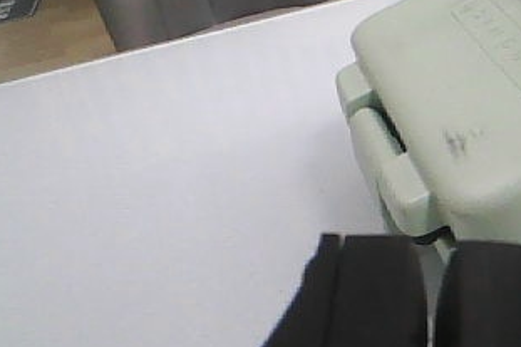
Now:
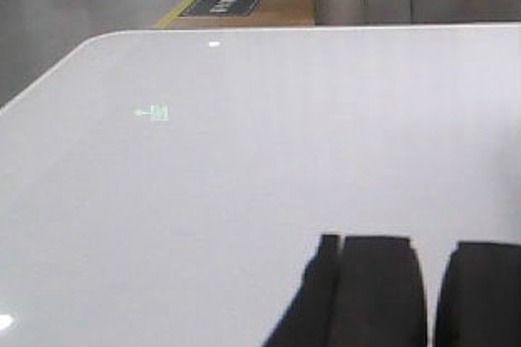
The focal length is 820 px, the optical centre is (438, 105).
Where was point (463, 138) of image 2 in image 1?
[274, 154]
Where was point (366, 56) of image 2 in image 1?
[161, 82]
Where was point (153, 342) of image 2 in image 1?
out of view
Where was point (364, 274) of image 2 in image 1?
on the gripper
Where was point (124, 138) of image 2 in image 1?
out of view
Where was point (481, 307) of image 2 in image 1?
on the gripper
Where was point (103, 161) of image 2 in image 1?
out of view
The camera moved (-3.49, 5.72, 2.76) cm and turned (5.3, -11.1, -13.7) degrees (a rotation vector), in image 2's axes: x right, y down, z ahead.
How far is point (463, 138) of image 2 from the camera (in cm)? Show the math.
Same point in image 1: (274, 154)
Lens distortion: small
Corrected for the turn = (274, 154) rotated by (-5.3, 11.1, 13.7) degrees = (417, 207)
Disparity in y = 207 − 138 = 69 px
Pixels from centre = 207 − 105 = 102 px
Depth = (focal length × move down − pixels from centre × move ahead) / disparity = (820 × 5.72 − 102 × 2.76) / 69 = (4690.4 − 281.52) / 69 = 4408.88 / 69 = 63.9 cm
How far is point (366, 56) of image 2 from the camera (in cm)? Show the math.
Same point in image 1: (161, 82)
Lens distortion: small
Corrected for the turn = (161, 82) rotated by (-5.3, 11.1, 13.7) degrees = (332, 113)
Disparity in y = 113 − 56 = 57 px
Pixels from centre = 113 − 105 = 8 px
Depth = (focal length × move down − pixels from centre × move ahead) / disparity = (820 × 5.72 − 8 × 2.76) / 57 = (4690.4 − 22.08) / 57 = 4668.32 / 57 = 81.9 cm
